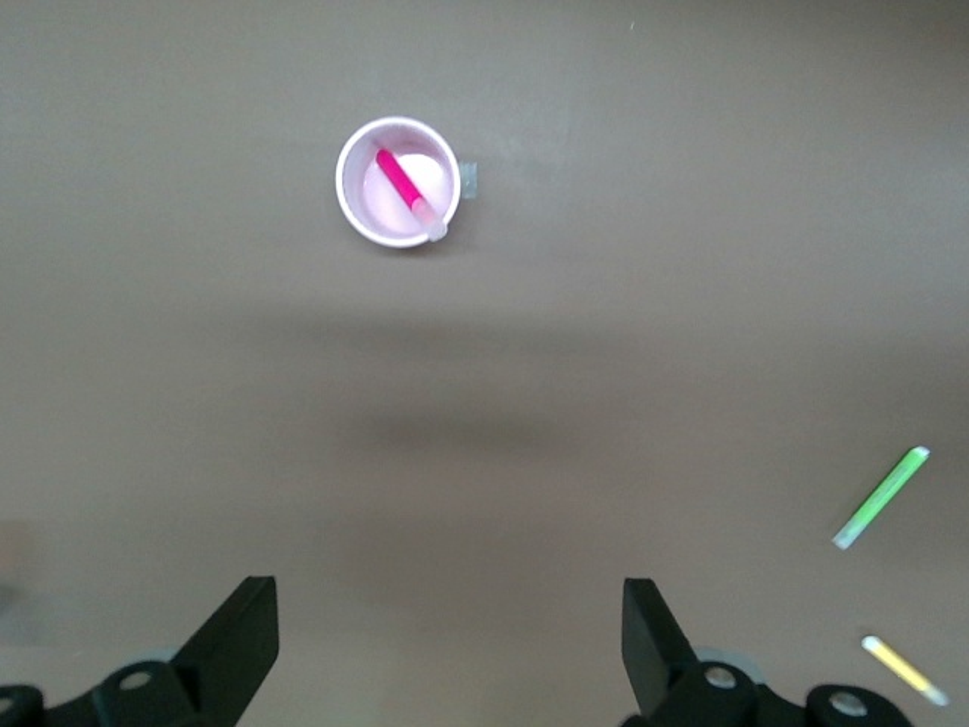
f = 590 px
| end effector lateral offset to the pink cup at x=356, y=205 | Left by 0.098 metres |
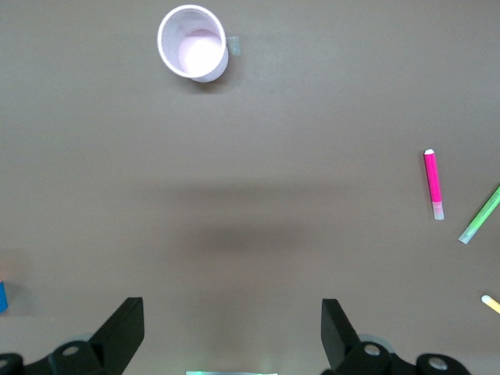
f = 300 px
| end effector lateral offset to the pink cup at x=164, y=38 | Left by 0.113 metres |
